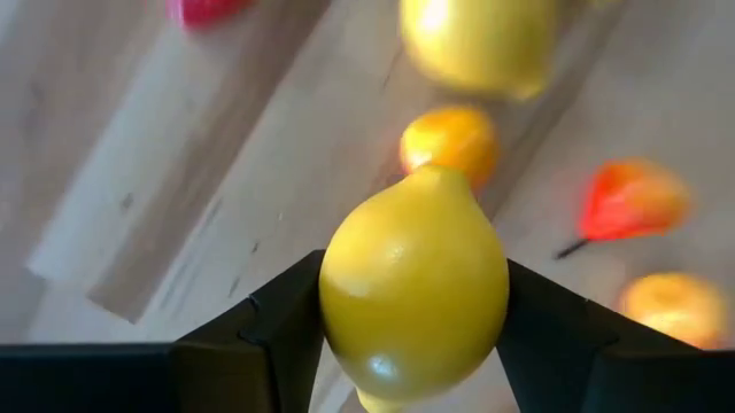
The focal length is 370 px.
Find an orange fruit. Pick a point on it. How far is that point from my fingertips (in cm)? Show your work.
Where the fingertips would meet: pixel (404, 274), depth ≈ 11.0 cm
Orange fruit: pixel (448, 139), depth ≈ 11.9 cm
Ahead = object depth − fingertip depth = 11.9 − 11.0 = 0.9 cm
Right of the fingertips ≈ 1.5 cm
Down from the fingertips ≈ -4.1 cm
Total distance = √(ahead² + right² + down²) = √(0.9² + 1.5² + (-4.1)²) = 4.5 cm
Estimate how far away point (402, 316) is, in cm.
7.5
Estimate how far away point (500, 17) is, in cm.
10.5
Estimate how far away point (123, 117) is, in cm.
13.0
